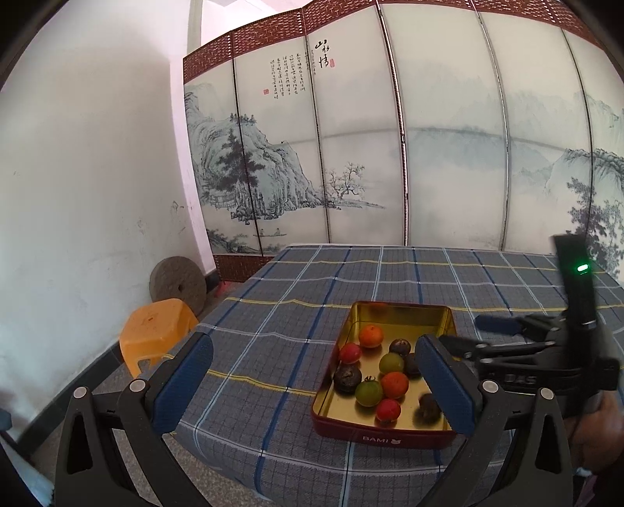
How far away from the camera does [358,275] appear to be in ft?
2.008

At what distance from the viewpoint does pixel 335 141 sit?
1.126 meters

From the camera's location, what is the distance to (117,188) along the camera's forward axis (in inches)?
42.24

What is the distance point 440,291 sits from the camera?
0.492 metres

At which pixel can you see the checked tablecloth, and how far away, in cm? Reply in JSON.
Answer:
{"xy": [273, 332], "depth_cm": 43.8}

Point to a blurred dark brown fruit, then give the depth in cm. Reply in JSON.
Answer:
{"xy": [429, 406], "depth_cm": 24.1}

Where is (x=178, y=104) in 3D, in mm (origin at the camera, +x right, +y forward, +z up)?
(-1018, 1294, 1203)

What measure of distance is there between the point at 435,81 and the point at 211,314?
1.183m

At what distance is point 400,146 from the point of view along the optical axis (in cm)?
90.1

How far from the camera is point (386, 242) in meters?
1.151

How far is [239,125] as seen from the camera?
4.183 feet

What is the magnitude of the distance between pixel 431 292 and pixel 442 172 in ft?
2.172

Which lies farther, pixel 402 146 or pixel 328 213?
pixel 328 213

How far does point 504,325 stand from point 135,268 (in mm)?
1748

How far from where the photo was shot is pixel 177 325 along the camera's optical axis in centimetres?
75.7

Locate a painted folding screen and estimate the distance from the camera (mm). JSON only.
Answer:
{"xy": [390, 156], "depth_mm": 958}

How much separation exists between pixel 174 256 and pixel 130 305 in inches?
19.21

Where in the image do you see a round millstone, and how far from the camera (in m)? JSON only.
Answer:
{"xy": [178, 282], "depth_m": 1.504}

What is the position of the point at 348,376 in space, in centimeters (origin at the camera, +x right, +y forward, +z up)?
(4.7, 29.6, -15.2)

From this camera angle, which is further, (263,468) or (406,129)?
(406,129)

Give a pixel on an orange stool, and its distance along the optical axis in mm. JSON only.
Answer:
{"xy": [154, 335], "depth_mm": 688}

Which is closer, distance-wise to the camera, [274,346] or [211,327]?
[274,346]
